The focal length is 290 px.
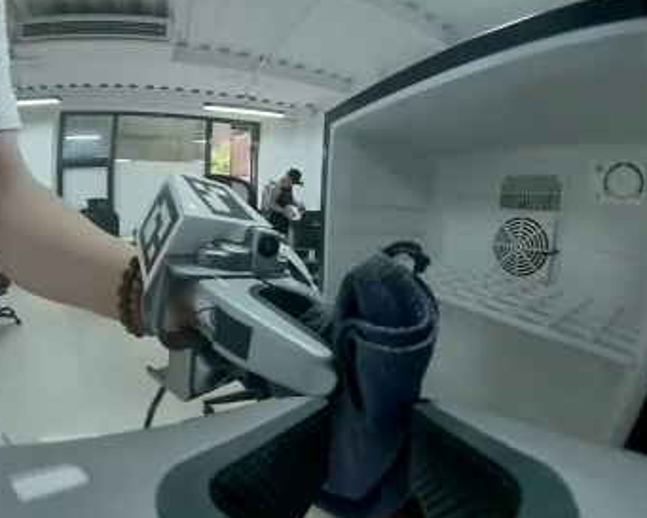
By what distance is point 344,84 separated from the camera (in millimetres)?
3689

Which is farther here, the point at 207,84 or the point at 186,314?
the point at 207,84

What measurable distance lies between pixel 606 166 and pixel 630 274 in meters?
0.128

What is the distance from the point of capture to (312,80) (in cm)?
352.9

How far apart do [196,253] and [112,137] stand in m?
5.104

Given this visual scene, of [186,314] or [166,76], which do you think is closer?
[186,314]

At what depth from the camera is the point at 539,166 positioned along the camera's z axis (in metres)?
0.302

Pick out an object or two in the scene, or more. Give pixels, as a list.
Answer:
- cloth (376, 369)

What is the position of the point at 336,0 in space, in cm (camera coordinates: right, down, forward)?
(3.4, -226.6, 202.6)

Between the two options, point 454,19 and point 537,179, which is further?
point 454,19

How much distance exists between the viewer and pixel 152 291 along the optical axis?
0.599 feet

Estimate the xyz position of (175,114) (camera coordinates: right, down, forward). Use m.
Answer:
(-2.363, -2.221, 4.075)

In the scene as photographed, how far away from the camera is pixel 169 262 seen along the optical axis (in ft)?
0.558

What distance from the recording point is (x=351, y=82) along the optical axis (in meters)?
3.711

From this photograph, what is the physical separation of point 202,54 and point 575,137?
156.35 inches

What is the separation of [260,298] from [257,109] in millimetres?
4885

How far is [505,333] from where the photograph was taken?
1.200 ft

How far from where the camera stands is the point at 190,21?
2.355m
